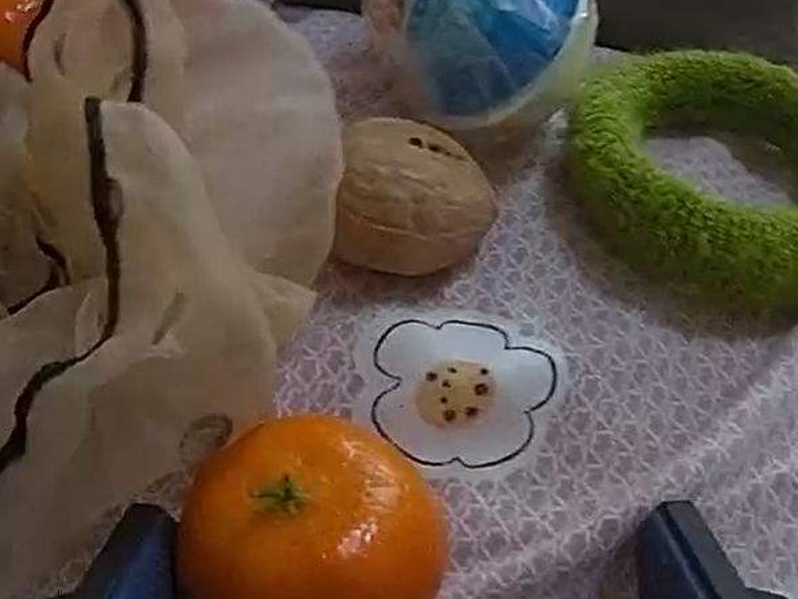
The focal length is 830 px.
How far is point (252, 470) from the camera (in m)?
0.11
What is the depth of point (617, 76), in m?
0.18
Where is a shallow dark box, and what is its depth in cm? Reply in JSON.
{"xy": [747, 20], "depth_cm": 20.6}
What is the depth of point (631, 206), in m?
0.15
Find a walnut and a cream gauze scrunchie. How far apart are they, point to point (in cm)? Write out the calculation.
Walnut: at (417, 195), depth ~ 14.1 cm
Cream gauze scrunchie: at (81, 249), depth ~ 11.1 cm
Offset in the image plane ~ 4.9 cm
Depth offset = 14.1 - 11.1 = 3.0 cm
Total distance = sqrt(offset in the image plane**2 + depth offset**2) = sqrt(4.9**2 + 3.0**2) = 5.7 cm
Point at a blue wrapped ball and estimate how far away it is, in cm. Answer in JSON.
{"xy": [485, 20], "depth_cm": 14.8}
